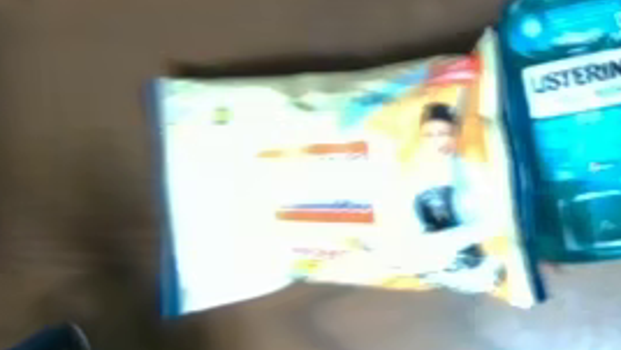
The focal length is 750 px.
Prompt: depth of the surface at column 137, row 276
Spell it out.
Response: four hundred ninety-nine millimetres

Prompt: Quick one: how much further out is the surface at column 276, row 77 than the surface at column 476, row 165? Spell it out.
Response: sixty-six millimetres

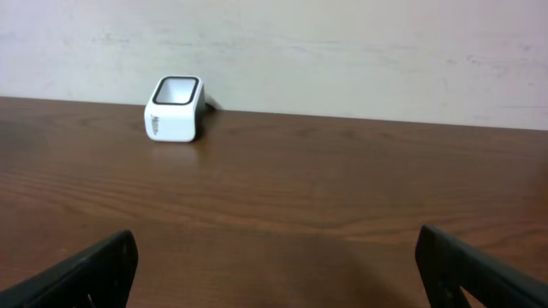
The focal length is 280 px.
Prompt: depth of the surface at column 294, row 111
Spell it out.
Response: five hundred ninety-one millimetres

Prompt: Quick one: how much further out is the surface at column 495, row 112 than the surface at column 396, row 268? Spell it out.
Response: two hundred fifty-nine millimetres

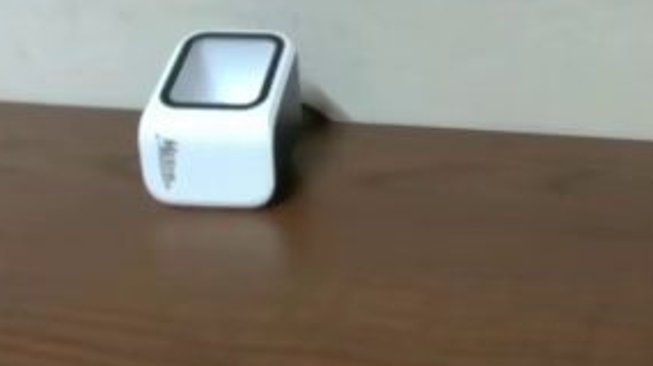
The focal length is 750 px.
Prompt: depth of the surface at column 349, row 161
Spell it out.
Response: five hundred sixty-six millimetres

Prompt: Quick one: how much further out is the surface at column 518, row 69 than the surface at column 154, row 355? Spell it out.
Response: one hundred seventy-five millimetres

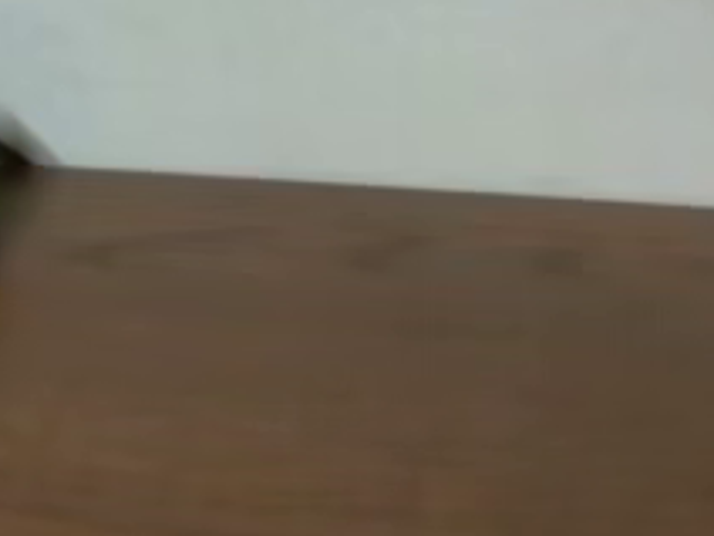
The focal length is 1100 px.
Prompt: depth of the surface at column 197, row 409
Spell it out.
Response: four hundred nineteen millimetres

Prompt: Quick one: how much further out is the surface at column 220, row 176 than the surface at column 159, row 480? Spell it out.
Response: two hundred thirty-four millimetres

